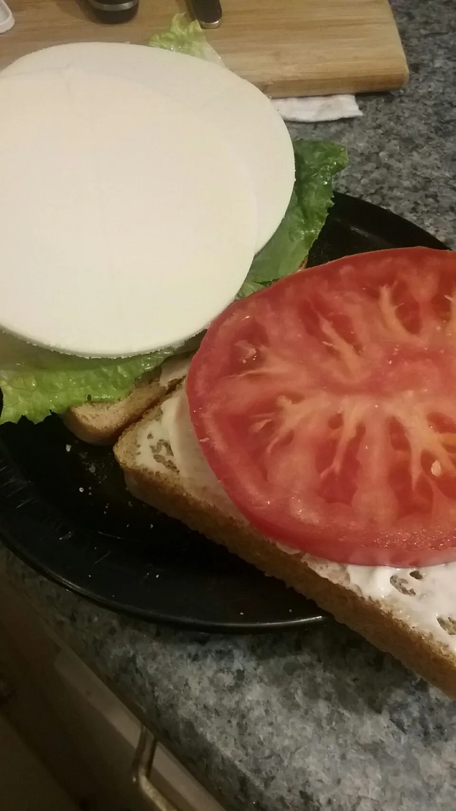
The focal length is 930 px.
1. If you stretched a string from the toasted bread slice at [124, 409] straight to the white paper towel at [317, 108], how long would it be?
Estimated: 6.8 inches.
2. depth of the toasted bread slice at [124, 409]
Around 12.6 inches.
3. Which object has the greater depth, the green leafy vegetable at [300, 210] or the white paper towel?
The white paper towel.
